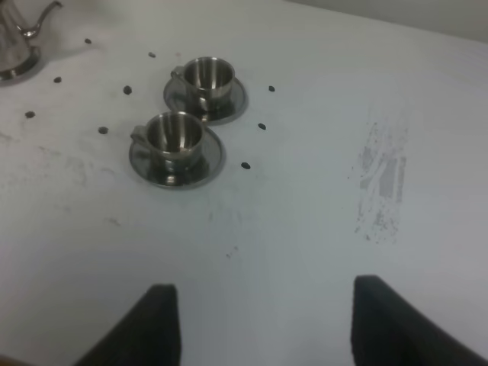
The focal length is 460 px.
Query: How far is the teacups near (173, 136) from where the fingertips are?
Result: 14 inches
